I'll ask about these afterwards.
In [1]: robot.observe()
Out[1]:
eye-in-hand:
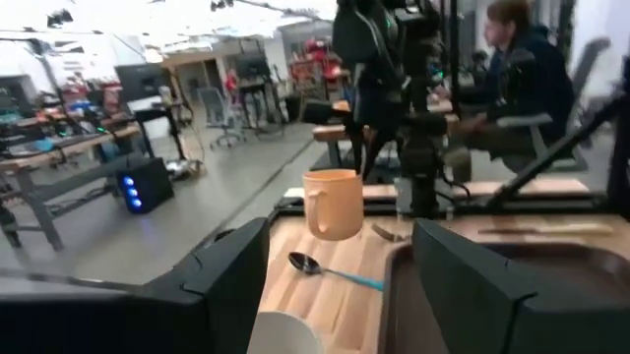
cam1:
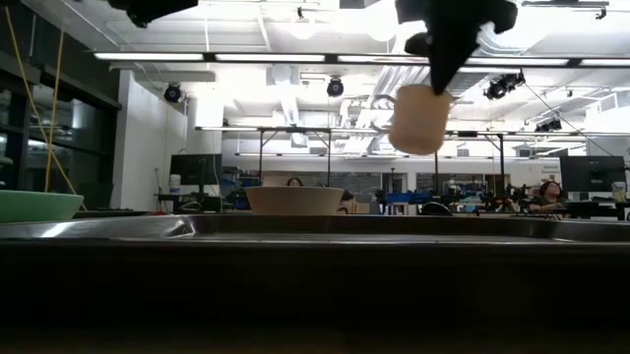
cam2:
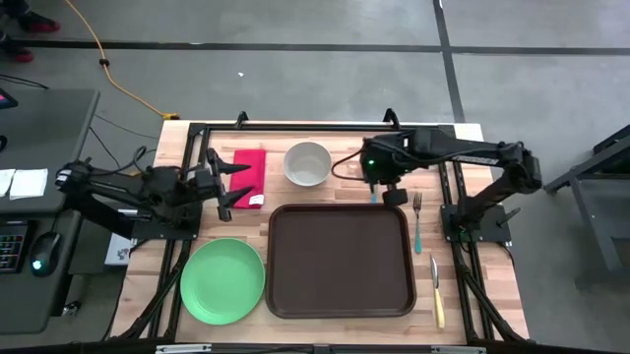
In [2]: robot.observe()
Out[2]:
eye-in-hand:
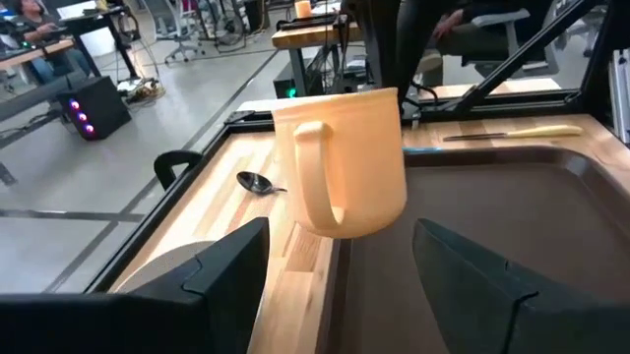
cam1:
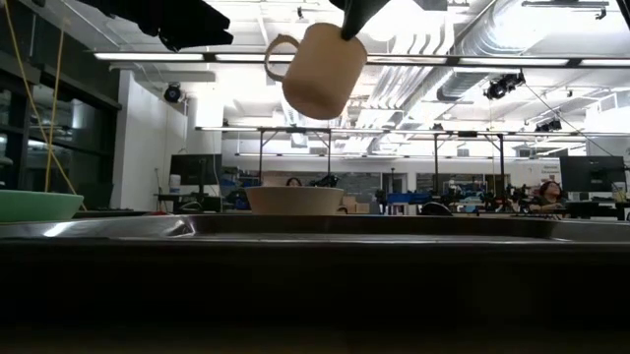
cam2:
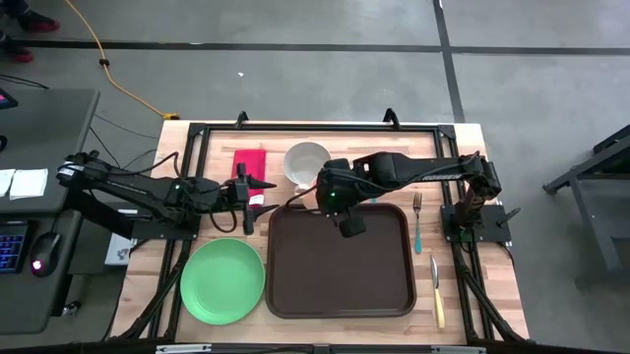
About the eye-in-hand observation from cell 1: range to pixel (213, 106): 18 ft.
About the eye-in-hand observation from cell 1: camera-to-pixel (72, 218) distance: 12 ft.
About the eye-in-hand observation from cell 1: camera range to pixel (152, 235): 10 ft.
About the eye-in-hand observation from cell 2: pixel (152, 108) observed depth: 12 ft.
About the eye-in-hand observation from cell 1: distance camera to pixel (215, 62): 17 ft.
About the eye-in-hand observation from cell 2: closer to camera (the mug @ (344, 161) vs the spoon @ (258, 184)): The mug.
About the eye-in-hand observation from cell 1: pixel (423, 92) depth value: 2 ft.
